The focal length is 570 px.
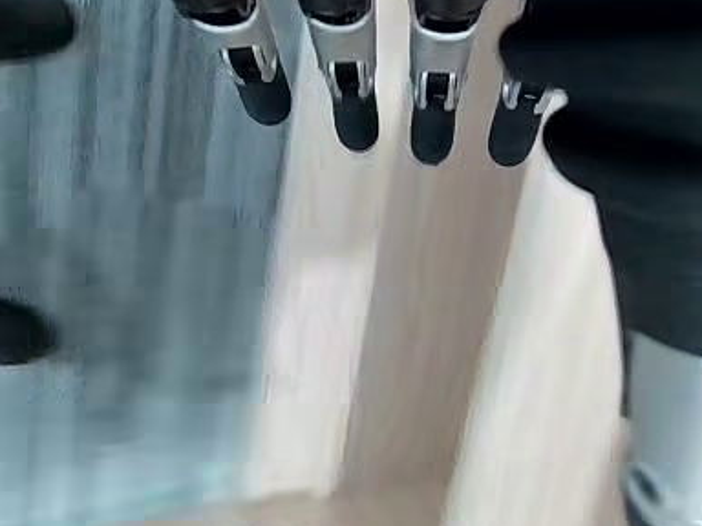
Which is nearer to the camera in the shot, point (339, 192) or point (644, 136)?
point (644, 136)

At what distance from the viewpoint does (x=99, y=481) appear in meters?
0.641

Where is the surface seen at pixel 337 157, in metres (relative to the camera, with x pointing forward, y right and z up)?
(0.573, -0.013, 0.104)

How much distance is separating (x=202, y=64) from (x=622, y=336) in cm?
58.4

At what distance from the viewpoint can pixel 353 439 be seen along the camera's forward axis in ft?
2.090

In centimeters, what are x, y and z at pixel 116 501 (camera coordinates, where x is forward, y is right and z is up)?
(65.2, -26.3, -26.9)

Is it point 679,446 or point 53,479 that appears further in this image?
point 53,479

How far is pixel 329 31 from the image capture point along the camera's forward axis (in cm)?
13.6

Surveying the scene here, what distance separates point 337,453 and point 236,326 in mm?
185

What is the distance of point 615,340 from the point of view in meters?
0.239

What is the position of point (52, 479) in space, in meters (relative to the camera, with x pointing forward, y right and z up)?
(0.625, -0.317, -0.232)

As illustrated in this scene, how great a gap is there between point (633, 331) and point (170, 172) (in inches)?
22.97

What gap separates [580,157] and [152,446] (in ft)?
2.220

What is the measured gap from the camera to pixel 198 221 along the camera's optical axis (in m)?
0.619

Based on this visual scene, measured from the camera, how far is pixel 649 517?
0.238 feet

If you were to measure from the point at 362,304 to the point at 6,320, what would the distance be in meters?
0.339

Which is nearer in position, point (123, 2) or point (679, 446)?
point (679, 446)

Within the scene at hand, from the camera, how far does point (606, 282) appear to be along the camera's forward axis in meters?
0.230

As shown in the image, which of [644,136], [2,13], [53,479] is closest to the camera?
[644,136]

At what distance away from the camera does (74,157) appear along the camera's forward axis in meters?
0.571

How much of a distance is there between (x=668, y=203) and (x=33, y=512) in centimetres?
72.8

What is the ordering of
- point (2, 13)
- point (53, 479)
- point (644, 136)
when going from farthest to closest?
point (53, 479) → point (2, 13) → point (644, 136)

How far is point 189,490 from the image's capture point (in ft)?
2.152
